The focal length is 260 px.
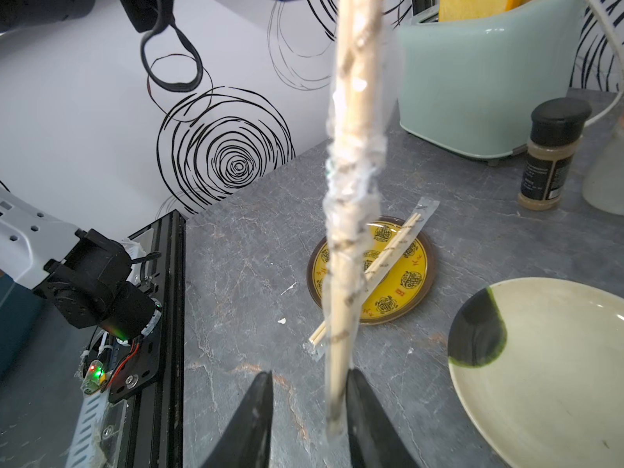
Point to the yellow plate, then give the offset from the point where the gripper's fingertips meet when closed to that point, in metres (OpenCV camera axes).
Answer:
[408, 293], offset (0.105, 0.010, 0.190)

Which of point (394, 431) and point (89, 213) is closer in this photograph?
point (394, 431)

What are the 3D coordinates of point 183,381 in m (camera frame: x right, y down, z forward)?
(-0.161, 0.171, 0.323)

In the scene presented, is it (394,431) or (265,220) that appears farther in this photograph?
(265,220)

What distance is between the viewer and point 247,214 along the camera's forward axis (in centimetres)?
51.6

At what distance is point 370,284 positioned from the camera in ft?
0.948

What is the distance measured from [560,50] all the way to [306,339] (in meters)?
0.408

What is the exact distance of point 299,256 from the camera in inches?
15.26

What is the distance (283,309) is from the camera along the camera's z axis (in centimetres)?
33.4

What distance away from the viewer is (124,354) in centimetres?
35.4

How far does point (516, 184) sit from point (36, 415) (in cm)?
70.3

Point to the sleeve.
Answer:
[347, 182]

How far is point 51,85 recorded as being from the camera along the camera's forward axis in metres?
0.454

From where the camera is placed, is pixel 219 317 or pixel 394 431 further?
pixel 219 317

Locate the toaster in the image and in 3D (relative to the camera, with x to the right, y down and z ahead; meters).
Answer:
(468,88), at (0.194, -0.168, 0.326)

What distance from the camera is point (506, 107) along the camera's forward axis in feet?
1.027

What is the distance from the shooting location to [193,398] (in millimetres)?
295

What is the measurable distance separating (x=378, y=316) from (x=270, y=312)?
0.138m

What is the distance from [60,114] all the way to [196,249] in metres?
0.341

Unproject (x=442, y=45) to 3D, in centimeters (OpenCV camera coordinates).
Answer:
(16.5, -22.3, 33.2)
